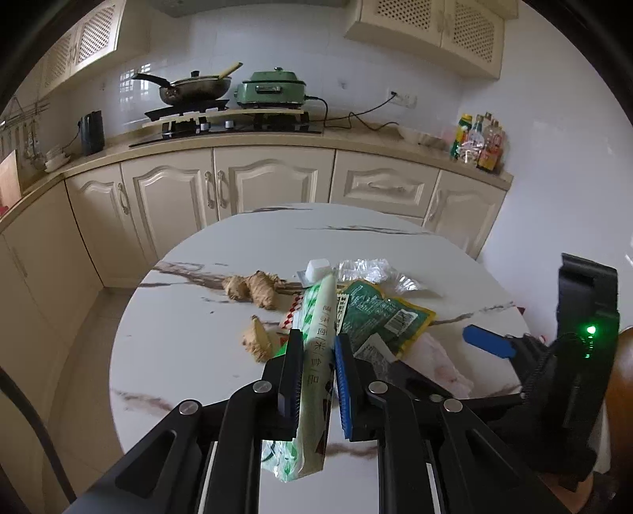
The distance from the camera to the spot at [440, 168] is 78.3 centimeters.
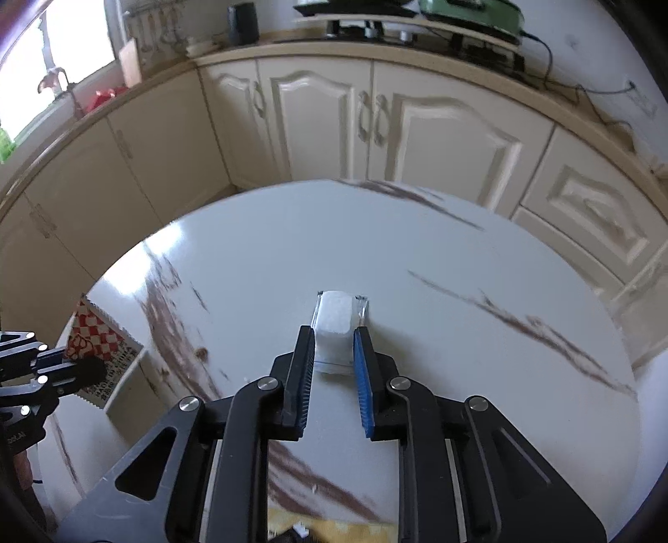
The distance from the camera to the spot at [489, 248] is 17.6 centimeters.
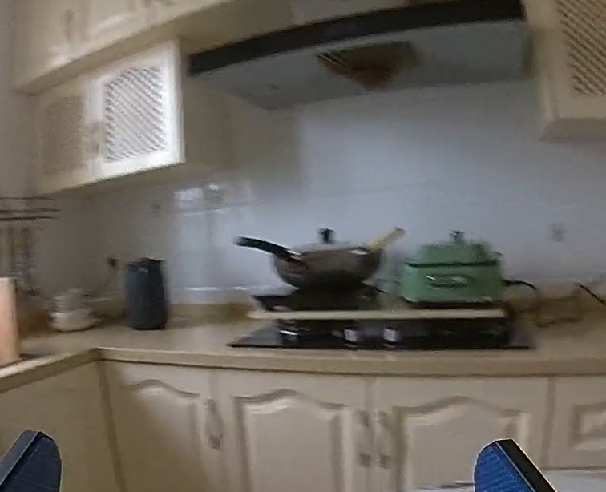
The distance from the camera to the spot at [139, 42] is 162.5 centimeters.
